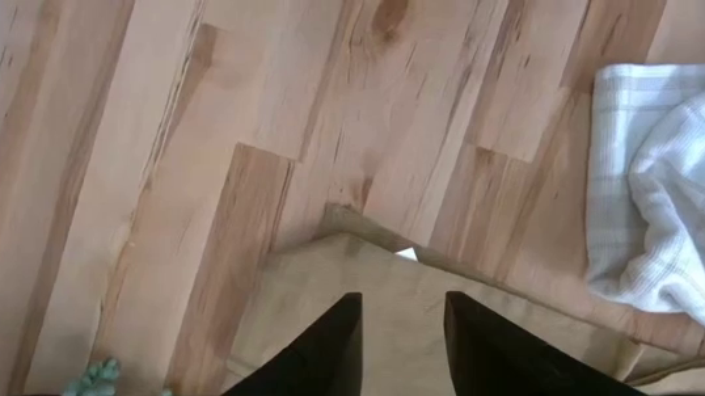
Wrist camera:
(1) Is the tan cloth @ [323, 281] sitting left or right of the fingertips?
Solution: Left.
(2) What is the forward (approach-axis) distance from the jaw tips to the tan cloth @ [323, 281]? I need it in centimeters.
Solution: Roughly 14.2 centimeters.
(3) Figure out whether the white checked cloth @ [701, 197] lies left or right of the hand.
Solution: Right.
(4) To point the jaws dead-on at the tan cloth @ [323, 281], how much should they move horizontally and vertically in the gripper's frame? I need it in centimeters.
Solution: 3.9 centimeters to the left and 6.3 centimeters down.
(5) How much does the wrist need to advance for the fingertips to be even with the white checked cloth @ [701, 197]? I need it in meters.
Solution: Roughly 0.124 meters.
